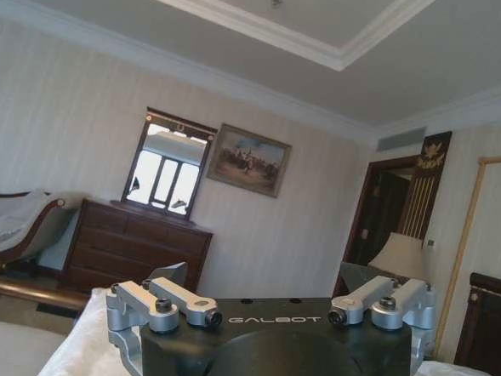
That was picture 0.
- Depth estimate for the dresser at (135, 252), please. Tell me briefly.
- The depth of the dresser at (135, 252) is 9.5 feet.
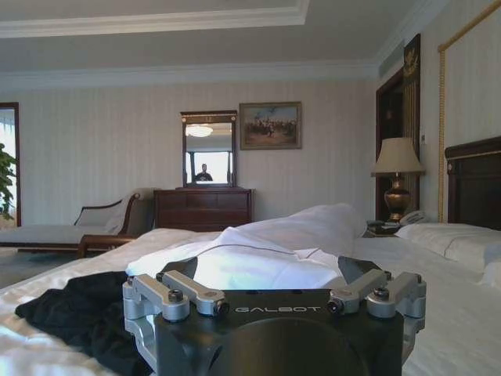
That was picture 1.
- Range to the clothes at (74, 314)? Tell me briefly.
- The depth of the clothes at (74, 314) is 2.2 feet.
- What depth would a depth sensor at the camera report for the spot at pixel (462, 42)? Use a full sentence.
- Seen from the camera, the spot at pixel (462, 42) lies at a depth of 6.8 feet.
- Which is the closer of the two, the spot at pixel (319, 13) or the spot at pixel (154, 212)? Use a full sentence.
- Depth-wise, of the spot at pixel (319, 13) and the spot at pixel (154, 212), the nearer is the spot at pixel (319, 13).
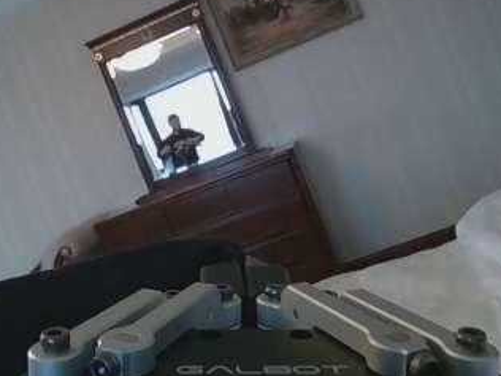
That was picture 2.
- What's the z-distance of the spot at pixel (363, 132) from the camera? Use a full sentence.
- In this image, the depth of the spot at pixel (363, 132) is roughly 11.8 feet.
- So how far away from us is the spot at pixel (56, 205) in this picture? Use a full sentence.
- The spot at pixel (56, 205) has a depth from the camera of 12.7 feet.
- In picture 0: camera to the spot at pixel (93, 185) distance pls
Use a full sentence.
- The distance between the lens and the spot at pixel (93, 185) is 10.7 feet.
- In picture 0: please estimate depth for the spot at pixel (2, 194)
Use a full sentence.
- Relative to the camera, the spot at pixel (2, 194) sits at a depth of 10.0 feet.
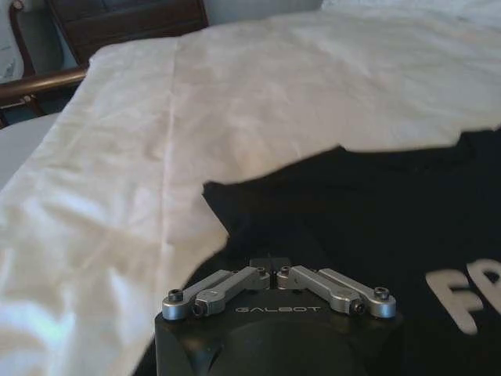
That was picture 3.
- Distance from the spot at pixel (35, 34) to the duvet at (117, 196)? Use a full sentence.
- The estimated distance from the spot at pixel (35, 34) to the duvet at (117, 196) is 8.8 feet.
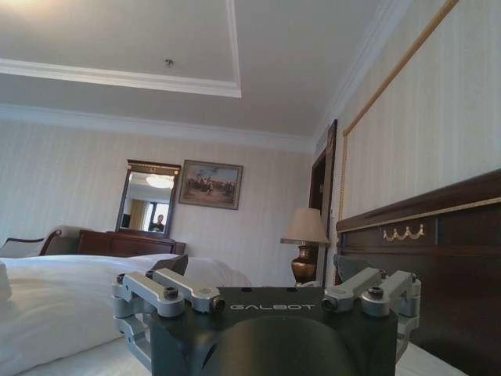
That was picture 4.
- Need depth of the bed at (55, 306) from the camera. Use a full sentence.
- The camera sees the bed at (55, 306) at a depth of 2.6 feet.
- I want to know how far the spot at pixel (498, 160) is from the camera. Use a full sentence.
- The distance between the camera and the spot at pixel (498, 160) comes out to 2.8 feet.
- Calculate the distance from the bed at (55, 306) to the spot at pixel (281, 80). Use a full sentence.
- The vector from the bed at (55, 306) to the spot at pixel (281, 80) has a length of 8.7 feet.
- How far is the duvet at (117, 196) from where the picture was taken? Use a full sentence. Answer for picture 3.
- The estimated depth of the duvet at (117, 196) from the camera is 1.3 feet.
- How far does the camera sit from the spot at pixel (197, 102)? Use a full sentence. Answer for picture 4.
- The spot at pixel (197, 102) appears at a camera distance of 11.7 feet.
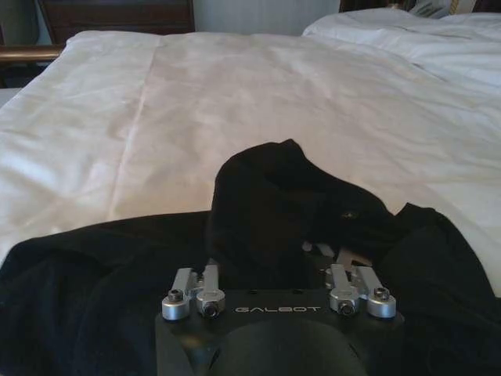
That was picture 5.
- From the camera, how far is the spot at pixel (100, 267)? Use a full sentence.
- The camera sees the spot at pixel (100, 267) at a depth of 0.7 feet.
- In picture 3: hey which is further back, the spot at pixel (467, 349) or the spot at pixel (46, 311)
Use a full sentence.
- Of the pair the spot at pixel (467, 349) and the spot at pixel (46, 311), the one farther out is the spot at pixel (46, 311).
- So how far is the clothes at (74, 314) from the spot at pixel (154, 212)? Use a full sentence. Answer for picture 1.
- From the clothes at (74, 314) to the spot at pixel (154, 212) it is 11.1 feet.
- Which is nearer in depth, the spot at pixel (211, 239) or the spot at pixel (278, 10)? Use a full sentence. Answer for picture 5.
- Comparing how far the spot at pixel (211, 239) and the spot at pixel (278, 10) are from the camera, the nearer is the spot at pixel (211, 239).
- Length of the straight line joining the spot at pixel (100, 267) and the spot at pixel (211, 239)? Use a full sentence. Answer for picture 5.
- The vector from the spot at pixel (100, 267) to the spot at pixel (211, 239) has a length of 0.3 feet.
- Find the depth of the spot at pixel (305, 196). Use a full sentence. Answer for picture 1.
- The distance from the camera to the spot at pixel (305, 196) is 13.0 feet.
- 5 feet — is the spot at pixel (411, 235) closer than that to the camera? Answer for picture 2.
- no
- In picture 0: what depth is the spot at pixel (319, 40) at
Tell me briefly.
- The depth of the spot at pixel (319, 40) is 8.7 feet.
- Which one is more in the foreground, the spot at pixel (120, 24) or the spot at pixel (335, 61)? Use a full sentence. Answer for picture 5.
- Of the spot at pixel (120, 24) and the spot at pixel (335, 61), the shallower in depth is the spot at pixel (335, 61).
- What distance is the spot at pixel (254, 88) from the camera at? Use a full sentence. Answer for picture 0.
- The spot at pixel (254, 88) has a depth from the camera of 11.8 feet.
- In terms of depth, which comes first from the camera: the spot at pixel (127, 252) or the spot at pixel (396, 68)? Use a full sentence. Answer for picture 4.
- Between the spot at pixel (127, 252) and the spot at pixel (396, 68), the one that comes first in depth is the spot at pixel (396, 68).
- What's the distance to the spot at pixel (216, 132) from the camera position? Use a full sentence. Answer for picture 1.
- The distance between the lens and the spot at pixel (216, 132) is 13.1 feet.
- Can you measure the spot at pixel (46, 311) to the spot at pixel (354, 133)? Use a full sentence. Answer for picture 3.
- The spot at pixel (46, 311) and the spot at pixel (354, 133) are 1.4 feet apart.
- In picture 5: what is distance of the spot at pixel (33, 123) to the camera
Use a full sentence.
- In camera coordinates, the spot at pixel (33, 123) has a depth of 1.7 feet.
